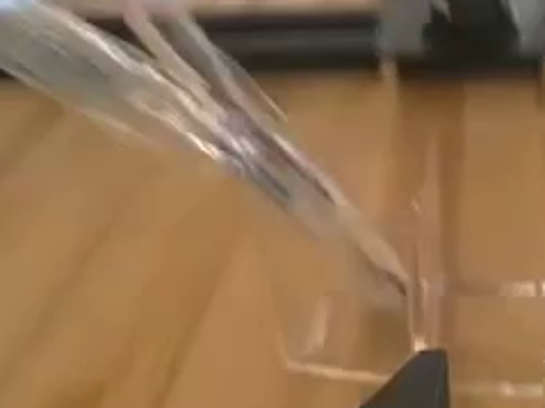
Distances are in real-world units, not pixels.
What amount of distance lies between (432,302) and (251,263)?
0.297 feet

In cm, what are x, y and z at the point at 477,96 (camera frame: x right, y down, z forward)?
(13.0, -6.9, 45.6)

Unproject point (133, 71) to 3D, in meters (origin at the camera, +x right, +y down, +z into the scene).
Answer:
(-0.035, -0.035, 0.209)

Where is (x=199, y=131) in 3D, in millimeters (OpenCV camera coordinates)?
(-20, -21, 230)

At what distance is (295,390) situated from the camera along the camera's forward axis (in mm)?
288

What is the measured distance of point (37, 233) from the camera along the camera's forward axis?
413 millimetres

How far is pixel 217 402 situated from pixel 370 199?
14.1 centimetres

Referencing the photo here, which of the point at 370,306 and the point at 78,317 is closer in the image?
the point at 370,306

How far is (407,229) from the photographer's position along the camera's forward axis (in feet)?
1.18

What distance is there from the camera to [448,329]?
0.30 m

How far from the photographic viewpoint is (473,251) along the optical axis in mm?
336

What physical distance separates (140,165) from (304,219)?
0.679 feet

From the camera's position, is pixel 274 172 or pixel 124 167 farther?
pixel 124 167

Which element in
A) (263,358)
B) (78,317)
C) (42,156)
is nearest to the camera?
(263,358)

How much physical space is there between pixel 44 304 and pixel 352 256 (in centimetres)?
15.5

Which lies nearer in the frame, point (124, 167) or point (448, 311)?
point (448, 311)

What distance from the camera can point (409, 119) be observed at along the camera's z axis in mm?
448

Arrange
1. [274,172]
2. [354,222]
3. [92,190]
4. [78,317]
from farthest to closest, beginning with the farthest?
[92,190]
[78,317]
[354,222]
[274,172]

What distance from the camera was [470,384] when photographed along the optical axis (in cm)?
27.2

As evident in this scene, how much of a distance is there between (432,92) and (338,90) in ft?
0.20

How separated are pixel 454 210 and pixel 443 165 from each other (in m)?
0.04

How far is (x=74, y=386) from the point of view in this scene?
0.32 m

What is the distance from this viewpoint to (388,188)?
39.1cm
